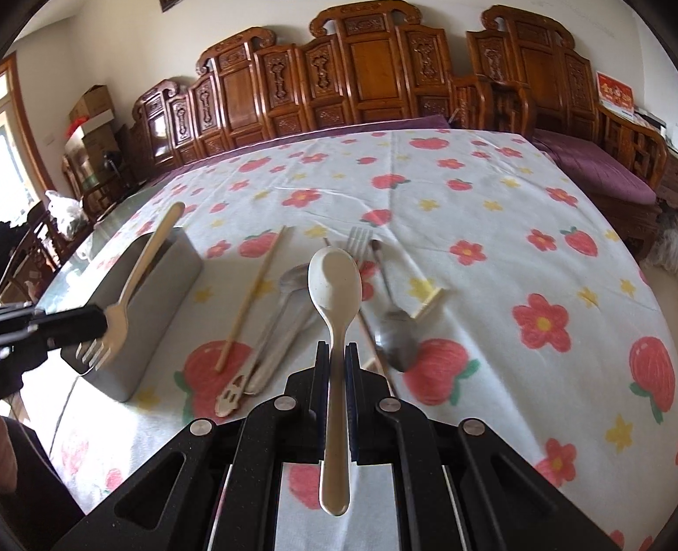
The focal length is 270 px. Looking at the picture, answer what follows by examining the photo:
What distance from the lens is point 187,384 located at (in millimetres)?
187

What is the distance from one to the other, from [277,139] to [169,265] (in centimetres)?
113.4

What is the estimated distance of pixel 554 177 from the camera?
0.31m

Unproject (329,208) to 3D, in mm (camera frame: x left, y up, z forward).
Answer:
(12, 84, 334)

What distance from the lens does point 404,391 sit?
0.16 meters

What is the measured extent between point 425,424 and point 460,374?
105 millimetres

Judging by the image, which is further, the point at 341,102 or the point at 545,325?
the point at 341,102

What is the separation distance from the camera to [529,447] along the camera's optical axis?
106 millimetres

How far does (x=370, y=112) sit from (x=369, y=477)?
1277 millimetres

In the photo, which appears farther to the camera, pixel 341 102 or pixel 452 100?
pixel 341 102

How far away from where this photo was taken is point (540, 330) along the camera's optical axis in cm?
16.0

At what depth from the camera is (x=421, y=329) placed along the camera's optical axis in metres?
0.19

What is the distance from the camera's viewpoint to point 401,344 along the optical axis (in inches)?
6.77

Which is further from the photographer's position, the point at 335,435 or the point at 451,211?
the point at 451,211

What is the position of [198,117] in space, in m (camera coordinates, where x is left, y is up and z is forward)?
(0.822, 0.937, 1.232)

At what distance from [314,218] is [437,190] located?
0.16m

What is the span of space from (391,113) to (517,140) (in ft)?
2.46

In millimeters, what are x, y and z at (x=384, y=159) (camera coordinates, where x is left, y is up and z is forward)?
(-77, 199, 428)

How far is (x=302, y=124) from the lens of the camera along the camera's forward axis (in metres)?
1.16

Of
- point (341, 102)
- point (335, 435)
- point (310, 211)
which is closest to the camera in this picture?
point (335, 435)

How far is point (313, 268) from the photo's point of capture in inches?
5.88

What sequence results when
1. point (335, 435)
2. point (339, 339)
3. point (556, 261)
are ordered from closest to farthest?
point (335, 435)
point (339, 339)
point (556, 261)

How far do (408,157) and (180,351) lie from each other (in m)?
0.43
